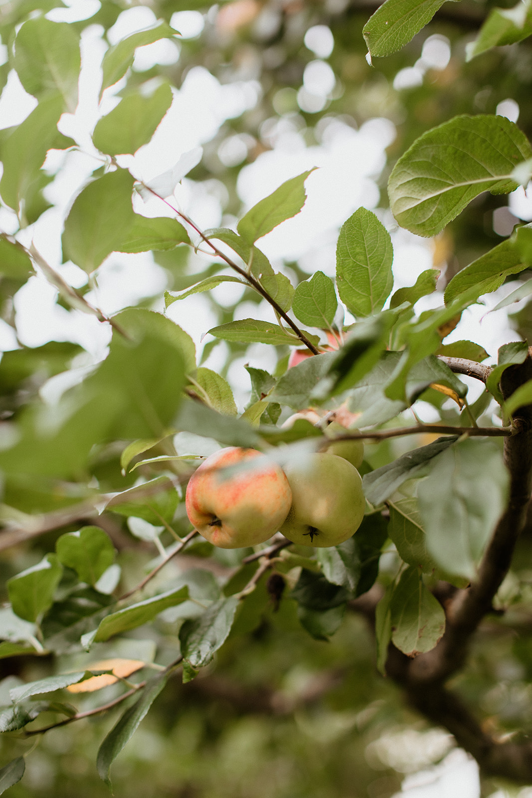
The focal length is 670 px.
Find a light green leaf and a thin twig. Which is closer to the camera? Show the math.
Light green leaf: at (462, 503), depth ≈ 32.1 cm
Thin twig: at (241, 272), depth ≈ 44.5 cm
Compare the depths: 32.1 < 44.5
Closer: light green leaf
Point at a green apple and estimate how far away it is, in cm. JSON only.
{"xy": [238, 498], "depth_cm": 39.5}
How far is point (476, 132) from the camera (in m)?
0.410
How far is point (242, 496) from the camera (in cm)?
39.2
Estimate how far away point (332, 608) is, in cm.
54.8
